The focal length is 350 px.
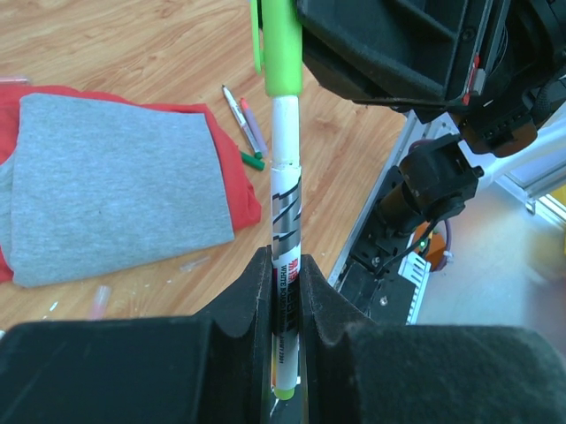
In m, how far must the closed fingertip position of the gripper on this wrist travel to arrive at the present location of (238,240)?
0.26

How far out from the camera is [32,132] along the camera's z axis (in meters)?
0.33

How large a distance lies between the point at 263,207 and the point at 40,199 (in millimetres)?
233

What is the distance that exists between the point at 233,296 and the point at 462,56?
0.418ft

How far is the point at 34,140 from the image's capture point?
0.33 metres

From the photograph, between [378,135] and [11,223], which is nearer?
[11,223]

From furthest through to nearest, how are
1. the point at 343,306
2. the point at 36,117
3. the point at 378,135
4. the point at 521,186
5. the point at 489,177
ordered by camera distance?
the point at 521,186 > the point at 378,135 > the point at 489,177 > the point at 36,117 > the point at 343,306

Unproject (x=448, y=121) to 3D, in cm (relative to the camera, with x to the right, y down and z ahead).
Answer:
(33.1, -19.4, 70.9)

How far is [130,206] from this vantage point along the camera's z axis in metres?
0.34

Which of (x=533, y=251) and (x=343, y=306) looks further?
(x=533, y=251)

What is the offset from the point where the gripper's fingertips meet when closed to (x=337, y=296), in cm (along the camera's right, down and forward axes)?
(1.4, 0.4, -5.4)

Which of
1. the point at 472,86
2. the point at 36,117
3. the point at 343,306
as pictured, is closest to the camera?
the point at 343,306

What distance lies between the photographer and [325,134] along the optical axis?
546 mm

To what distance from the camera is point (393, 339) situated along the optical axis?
0.03m

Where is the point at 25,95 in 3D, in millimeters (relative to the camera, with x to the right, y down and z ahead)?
(-278, -126, 361)

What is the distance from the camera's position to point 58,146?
1.096 feet

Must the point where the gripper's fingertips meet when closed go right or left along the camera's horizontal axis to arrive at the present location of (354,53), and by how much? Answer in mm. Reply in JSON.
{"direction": "right", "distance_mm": 21}

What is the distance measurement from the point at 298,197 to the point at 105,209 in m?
0.28

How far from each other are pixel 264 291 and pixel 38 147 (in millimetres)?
335

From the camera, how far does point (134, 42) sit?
48.6 centimetres

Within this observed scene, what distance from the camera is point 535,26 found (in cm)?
19.5

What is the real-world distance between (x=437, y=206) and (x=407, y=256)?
119mm

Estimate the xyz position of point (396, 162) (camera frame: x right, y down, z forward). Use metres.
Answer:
(0.182, -0.088, 0.581)

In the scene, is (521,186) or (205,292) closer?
(205,292)

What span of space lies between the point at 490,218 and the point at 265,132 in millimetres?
427

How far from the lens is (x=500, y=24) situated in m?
0.14

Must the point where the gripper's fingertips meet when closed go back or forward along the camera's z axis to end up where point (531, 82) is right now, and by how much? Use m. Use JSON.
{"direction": "forward", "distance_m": 0.080}
